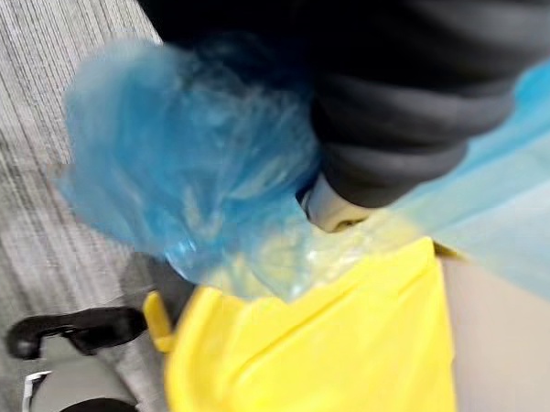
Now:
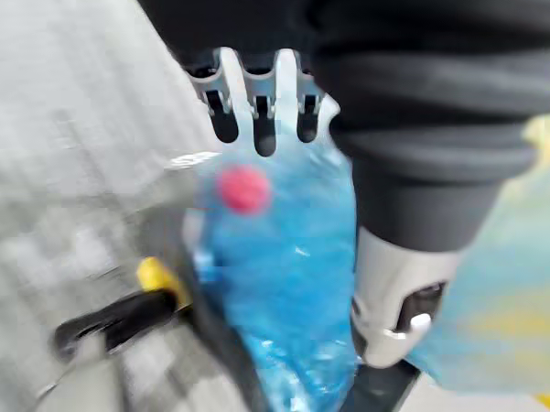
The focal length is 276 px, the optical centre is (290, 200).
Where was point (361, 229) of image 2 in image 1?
on the gripper
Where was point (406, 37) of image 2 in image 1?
on the gripper
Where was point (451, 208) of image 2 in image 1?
moved
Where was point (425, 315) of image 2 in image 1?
moved
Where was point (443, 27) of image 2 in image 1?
on the gripper
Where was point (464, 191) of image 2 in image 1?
moved
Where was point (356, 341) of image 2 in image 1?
on the gripper
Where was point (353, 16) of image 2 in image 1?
on the gripper
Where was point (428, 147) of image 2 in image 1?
moved
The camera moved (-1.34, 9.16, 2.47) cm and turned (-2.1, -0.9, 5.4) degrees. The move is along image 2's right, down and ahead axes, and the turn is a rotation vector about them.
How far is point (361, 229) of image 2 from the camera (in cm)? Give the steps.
In image 1: it moves with the camera, so can't triangulate
Depth ≈ 9.2 cm
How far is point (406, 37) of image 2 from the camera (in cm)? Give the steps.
In image 1: it moves with the camera, so can't triangulate
Depth ≈ 5.2 cm
